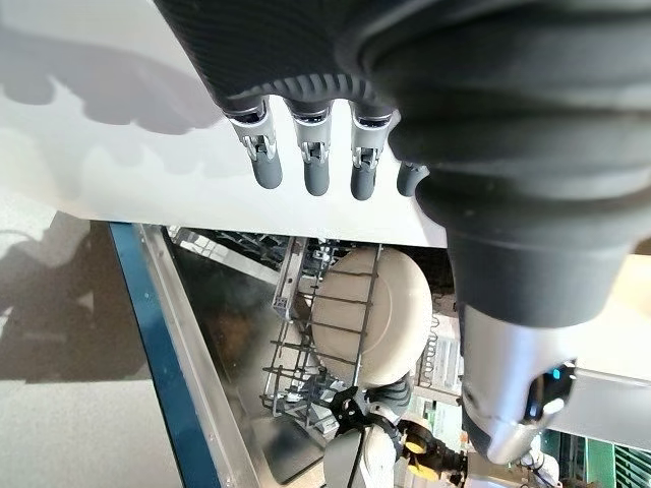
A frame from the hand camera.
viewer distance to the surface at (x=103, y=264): 71.8 cm
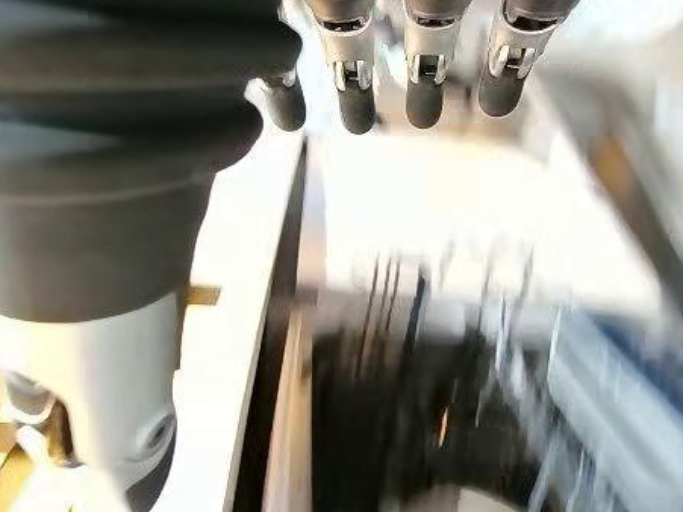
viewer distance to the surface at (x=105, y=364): 6.5 cm
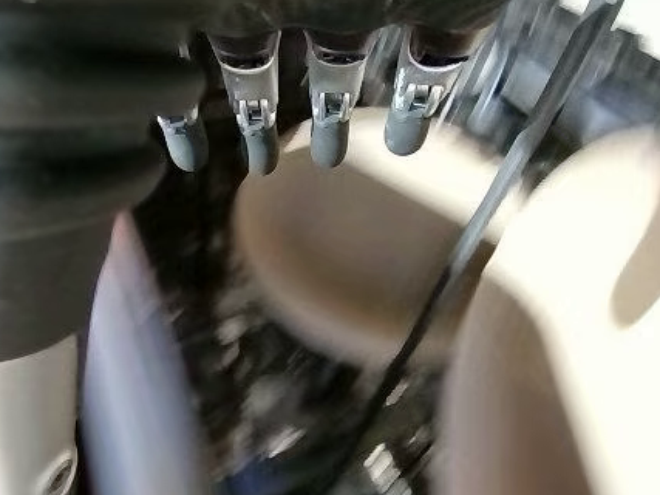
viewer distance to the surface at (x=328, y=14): 8.9 cm
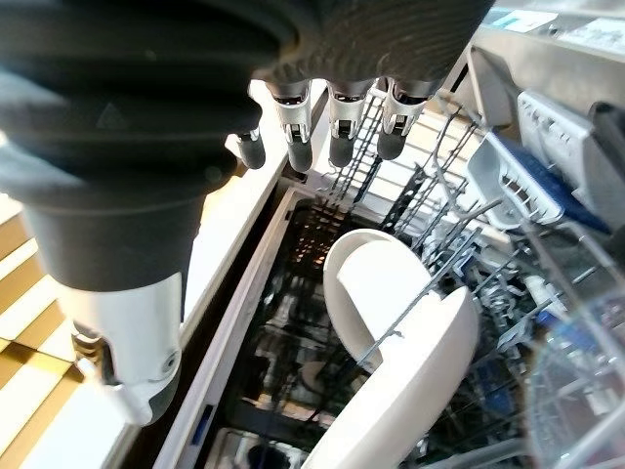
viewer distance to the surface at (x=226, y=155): 6.1 cm
